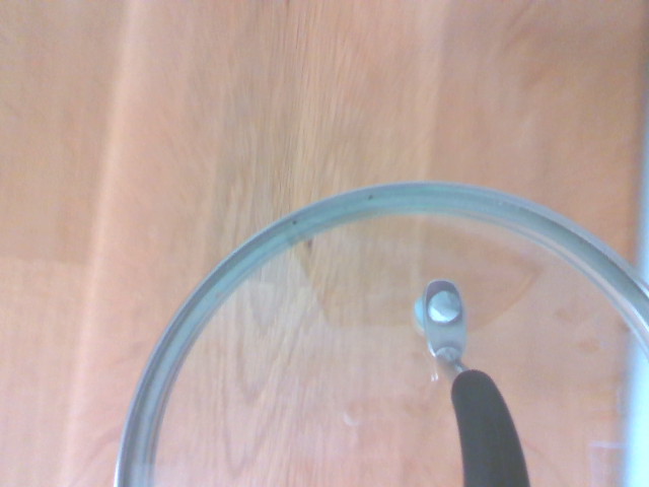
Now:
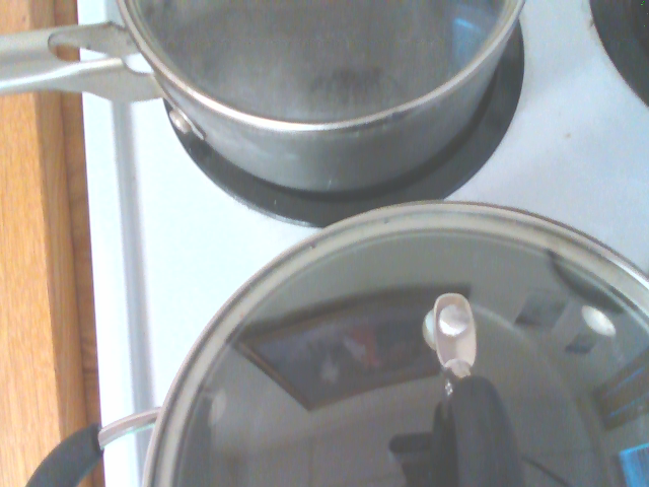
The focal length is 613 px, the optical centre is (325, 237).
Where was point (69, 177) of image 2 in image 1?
out of view
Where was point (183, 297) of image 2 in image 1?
out of view
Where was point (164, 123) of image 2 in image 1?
out of view
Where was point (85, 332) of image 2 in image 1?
out of view
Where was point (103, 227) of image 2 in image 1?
out of view
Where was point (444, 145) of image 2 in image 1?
out of view
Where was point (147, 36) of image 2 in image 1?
out of view
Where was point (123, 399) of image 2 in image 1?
out of view
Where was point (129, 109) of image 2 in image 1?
out of view
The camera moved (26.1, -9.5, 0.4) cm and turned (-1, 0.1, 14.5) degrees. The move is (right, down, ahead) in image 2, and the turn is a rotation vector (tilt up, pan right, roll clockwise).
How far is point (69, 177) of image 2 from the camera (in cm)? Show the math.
Same point in image 1: out of view, so can't triangulate
Depth ≈ 30.2 cm
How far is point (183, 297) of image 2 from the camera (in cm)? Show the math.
Same point in image 1: out of view, so can't triangulate
Depth ≈ 29.1 cm
